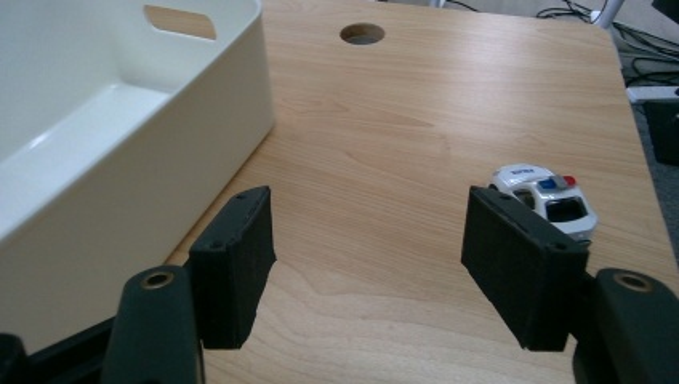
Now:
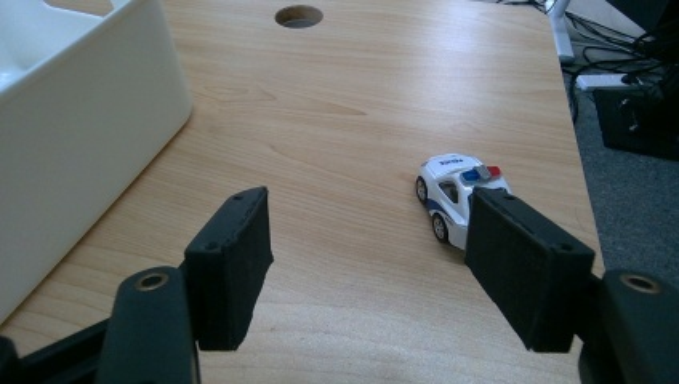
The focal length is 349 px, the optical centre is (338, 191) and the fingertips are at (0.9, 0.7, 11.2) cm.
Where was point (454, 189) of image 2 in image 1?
[529, 197]
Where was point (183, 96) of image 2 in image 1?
[269, 109]
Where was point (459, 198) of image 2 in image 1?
[536, 205]
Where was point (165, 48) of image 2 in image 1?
[263, 69]
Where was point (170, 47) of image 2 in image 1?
[266, 67]
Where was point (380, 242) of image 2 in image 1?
[456, 244]
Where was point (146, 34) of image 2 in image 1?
[253, 56]
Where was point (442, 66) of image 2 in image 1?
[503, 81]
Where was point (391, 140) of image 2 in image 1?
[459, 150]
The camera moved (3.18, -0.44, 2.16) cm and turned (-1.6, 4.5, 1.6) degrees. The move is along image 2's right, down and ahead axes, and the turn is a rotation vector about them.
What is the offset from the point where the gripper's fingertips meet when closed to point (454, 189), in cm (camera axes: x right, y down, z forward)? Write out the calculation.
Match in image 1: (529, 197)
Lens distortion: small
With the camera's turn undone = (529, 197) rotated by (1.6, -4.5, -1.6) degrees = (495, 182)
Disparity in x = 495 - 454 = 41 px
Pixels from centre = 495 - 338 = 157 px
Depth = (focal length · move right - pixels from centre · move ahead) / disparity = (349 · 3.18 - 157 · 2.16) / 41 = (1109.82 - 339.12) / 41 = 770.7 / 41 = 18.8 cm
Right of the camera = (x - centre x) · depth / focal length = (454 - 338) · 18.8 / 349 = 6.2 cm
Down from the camera = (y - centre y) · depth / focal length = (189 - 191) · 18.8 / 349 = -0.1 cm
Offset = (right, down, depth) - fingertips = (6.2, -0.1, 18.8) - (0.9, 0.7, 11.2) = (5.3, -0.8, 7.6) cm
Between the fingers? no
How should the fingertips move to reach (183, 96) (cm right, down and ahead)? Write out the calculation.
Match in image 1: (269, 109)
Lens distortion: small
With the camera's turn undone = (269, 109) rotated by (1.6, -4.5, -1.6) degrees = (237, 99)
Disparity in x = 237 - 183 = 54 px
Pixels from centre = 237 - 338 = -101 px
Depth = (focal length · move right - pixels from centre · move ahead) / disparity = (349 · 3.18 - (-101) · 2.16) / 54 = (1109.82 - (-218.16)) / 54 = 1327.98 / 54 = 24.6 cm
Right of the camera = (x - centre x) · depth / focal length = (183 - 338) · 24.6 / 349 = -10.9 cm
Down from the camera = (y - centre y) · depth / focal length = (96 - 191) · 24.6 / 349 = -6.7 cm
Offset = (right, down, depth) - fingertips = (-10.9, -6.7, 24.6) - (0.9, 0.7, 11.2) = (-11.8, -7.4, 13.4) cm
Between the fingers? no
